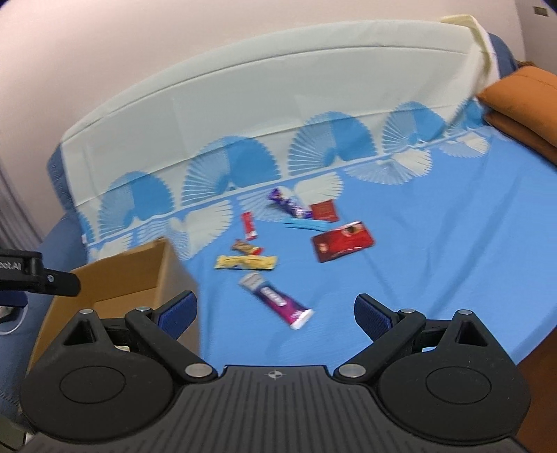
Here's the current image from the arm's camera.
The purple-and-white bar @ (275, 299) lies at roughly 16.3 inches from the camera.
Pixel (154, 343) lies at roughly 2.6 inches from the camera.
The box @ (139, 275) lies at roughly 18.2 inches from the camera.
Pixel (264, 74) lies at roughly 23.6 inches from the camera.
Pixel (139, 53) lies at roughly 23.6 inches from the camera.
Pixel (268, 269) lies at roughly 19.1 inches from the camera.
